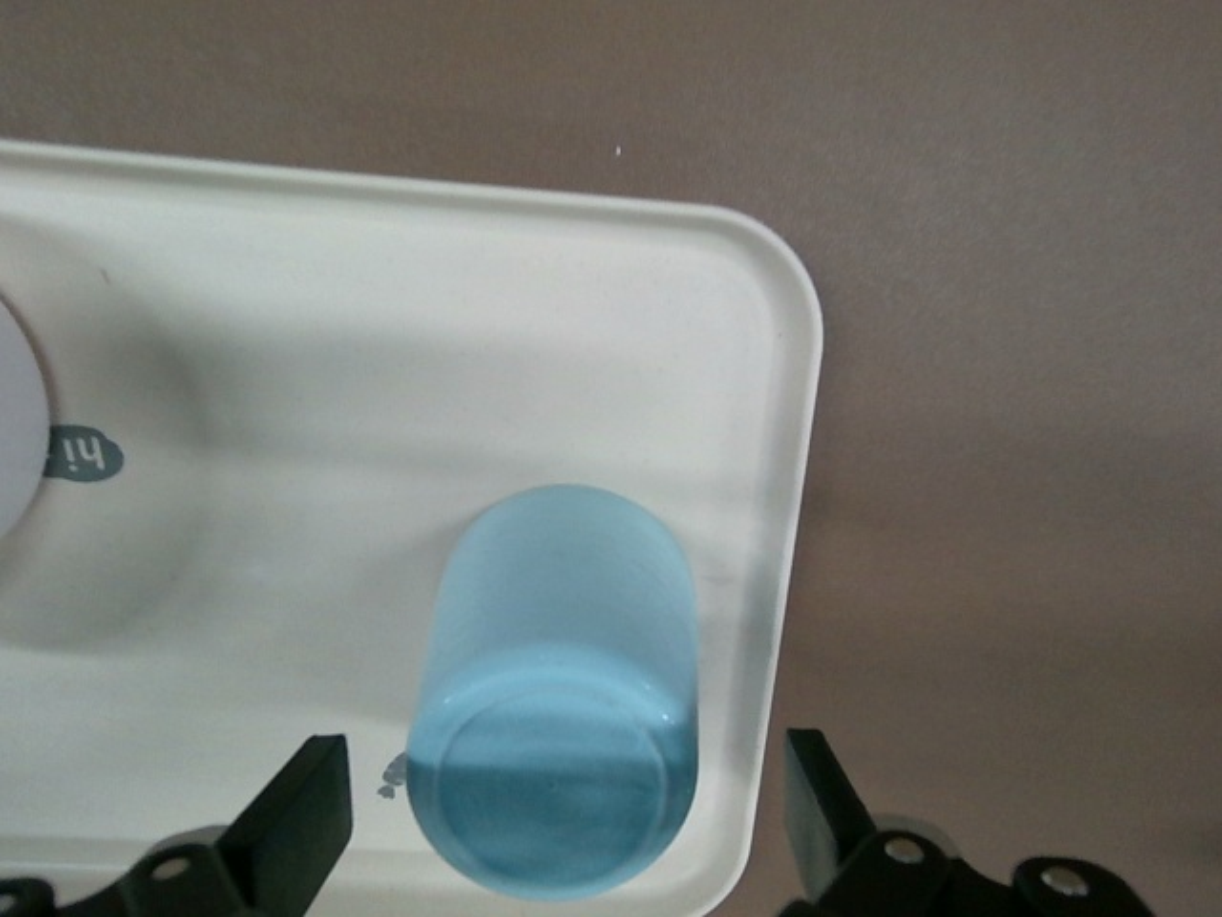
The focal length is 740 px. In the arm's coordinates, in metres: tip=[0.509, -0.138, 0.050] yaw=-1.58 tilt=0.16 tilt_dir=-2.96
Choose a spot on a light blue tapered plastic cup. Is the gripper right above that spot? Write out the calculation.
Light blue tapered plastic cup: pixel (558, 717)
Spot straight below the gripper: (570, 746)
Error right in the image ≈ 0.000 m
Error up in the image ≈ 0.027 m
Image right, in the arm's axes = (cos(yaw), sin(yaw)) = (cos(-1.58), sin(-1.58)) = (-0.009, -1.000)
Image up, in the arm's axes = (-sin(yaw), cos(yaw)) = (1.000, -0.009)
Move = error right × image right + error up × image up = 0.000 × (-0.009, -1.000) + 0.027 × (1.000, -0.009) = (0.027, 0.000) m
New position = tip + move = (0.509, -0.138) + (0.027, 0.000) = (0.536, -0.138) m
Length of the move = √(0.027² + 0.000²) = 0.027 m
Lined up (within 0.02 m)? 0.027 ≥ 0.02, so no
